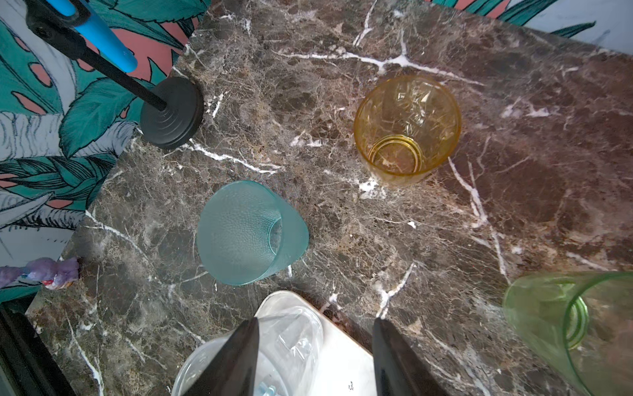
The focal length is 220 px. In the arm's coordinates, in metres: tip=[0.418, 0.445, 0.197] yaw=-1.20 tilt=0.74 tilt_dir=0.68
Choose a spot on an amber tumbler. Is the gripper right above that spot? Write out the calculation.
Amber tumbler: pixel (405, 136)
Spot straight below the gripper: (352, 286)
Offset right in the image ~ 0.072 m
Offset up in the image ~ 0.163 m
Image right, in the arm's axes = (cos(yaw), sin(yaw)) = (cos(-1.20), sin(-1.20)) = (0.362, -0.932)
Image up, in the arm's axes = (-sin(yaw), cos(yaw)) = (0.932, 0.362)
Move = offset right * image right + offset up * image up = 0.072 * (0.362, -0.932) + 0.163 * (0.932, 0.362) = (0.178, -0.008) m
Target = tip + move = (0.418, 0.445) + (0.178, -0.008) = (0.596, 0.437) m
Distance to move = sqrt(0.178**2 + (-0.008)**2) = 0.178 m
Lined up (within 0.02 m)? 0.178 >= 0.02, so no
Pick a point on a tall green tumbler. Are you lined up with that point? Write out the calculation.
Tall green tumbler: pixel (568, 312)
Spot straight below the gripper: (352, 286)
Offset right in the image ~ 0.144 m
Offset up in the image ~ -0.003 m
Image right, in the arm's axes = (cos(yaw), sin(yaw)) = (cos(-1.20), sin(-1.20)) = (0.362, -0.932)
Image up, in the arm's axes = (-sin(yaw), cos(yaw)) = (0.932, 0.362)
Move = offset right * image right + offset up * image up = 0.144 * (0.362, -0.932) + (-0.003) * (0.932, 0.362) = (0.049, -0.135) m
Target = tip + move = (0.418, 0.445) + (0.049, -0.135) = (0.467, 0.310) m
Distance to move = sqrt(0.049**2 + (-0.135)**2) = 0.144 m
Lined up (within 0.02 m)? 0.144 >= 0.02, so no
